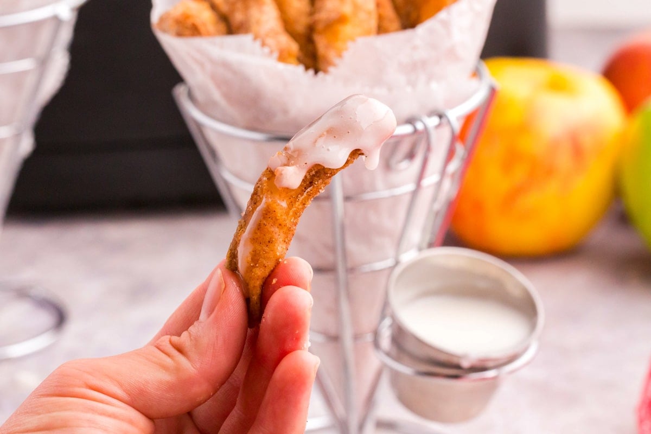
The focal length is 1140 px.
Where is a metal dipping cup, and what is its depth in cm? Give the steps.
Pixel: (442, 367)
Opposite edges: (426, 417), (480, 252)
Apparent size = √((480 - 426)² + (417 - 252)²) = 174 px
Physical size ≈ 5.4 cm
Distance from the camera = focal length × physical size / apparent size = 1140 × 5.4 / 174 = 35.4 cm
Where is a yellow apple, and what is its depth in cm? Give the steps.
Pixel: (541, 159)
Opposite edges: (504, 253), (576, 69)
Apparent size = √((576 - 504)² + (253 - 69)²) = 198 px
Physical size ≈ 8.7 cm
Distance from the camera = focal length × physical size / apparent size = 1140 × 8.7 / 198 = 50.1 cm
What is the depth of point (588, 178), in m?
0.50
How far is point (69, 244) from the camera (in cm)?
55.2
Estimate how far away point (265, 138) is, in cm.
32.4
